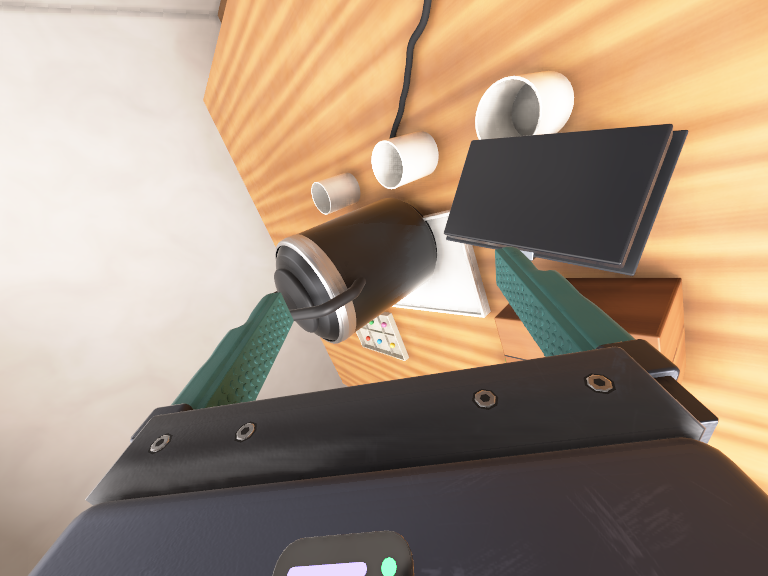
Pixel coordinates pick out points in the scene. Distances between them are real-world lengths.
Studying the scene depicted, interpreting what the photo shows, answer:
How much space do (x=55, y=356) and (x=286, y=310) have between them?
2345 millimetres

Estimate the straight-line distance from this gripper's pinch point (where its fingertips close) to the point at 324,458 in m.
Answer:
0.10

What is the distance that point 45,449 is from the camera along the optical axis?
5.296ft

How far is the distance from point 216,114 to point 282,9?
0.61 m

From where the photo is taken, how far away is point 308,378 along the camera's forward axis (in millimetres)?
2550

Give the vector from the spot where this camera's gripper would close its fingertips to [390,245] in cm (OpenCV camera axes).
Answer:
(0.9, -6.8, 31.0)

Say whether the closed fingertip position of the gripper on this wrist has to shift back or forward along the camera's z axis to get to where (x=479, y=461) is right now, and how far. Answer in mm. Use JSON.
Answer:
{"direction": "back", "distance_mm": 106}

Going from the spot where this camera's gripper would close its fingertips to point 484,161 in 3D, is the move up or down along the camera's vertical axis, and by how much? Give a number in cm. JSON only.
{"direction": "up", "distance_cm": 12.1}

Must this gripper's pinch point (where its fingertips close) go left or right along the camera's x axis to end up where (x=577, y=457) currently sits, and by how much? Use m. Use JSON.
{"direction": "right", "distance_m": 0.028}

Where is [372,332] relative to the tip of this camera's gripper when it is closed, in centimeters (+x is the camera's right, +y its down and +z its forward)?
(-3.8, 14.2, 77.6)

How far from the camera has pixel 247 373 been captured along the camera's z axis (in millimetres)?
114

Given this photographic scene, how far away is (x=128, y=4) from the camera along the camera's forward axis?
68.38 inches

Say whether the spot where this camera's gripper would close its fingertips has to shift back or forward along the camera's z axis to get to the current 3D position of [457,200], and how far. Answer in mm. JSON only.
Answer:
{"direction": "forward", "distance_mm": 141}

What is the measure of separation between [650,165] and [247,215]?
2.41 metres

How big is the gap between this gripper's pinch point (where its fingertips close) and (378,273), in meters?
0.29

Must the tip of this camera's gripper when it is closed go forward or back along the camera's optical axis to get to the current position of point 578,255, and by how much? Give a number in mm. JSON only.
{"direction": "forward", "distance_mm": 65}

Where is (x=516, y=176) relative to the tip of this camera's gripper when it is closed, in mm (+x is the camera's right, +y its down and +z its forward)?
(115, -98, 103)

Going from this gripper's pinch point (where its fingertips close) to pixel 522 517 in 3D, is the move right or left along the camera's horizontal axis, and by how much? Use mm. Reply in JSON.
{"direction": "right", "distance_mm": 17}

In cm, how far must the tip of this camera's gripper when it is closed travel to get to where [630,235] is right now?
17.7

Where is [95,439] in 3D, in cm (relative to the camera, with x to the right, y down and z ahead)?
(-172.3, 90.5, 173.6)
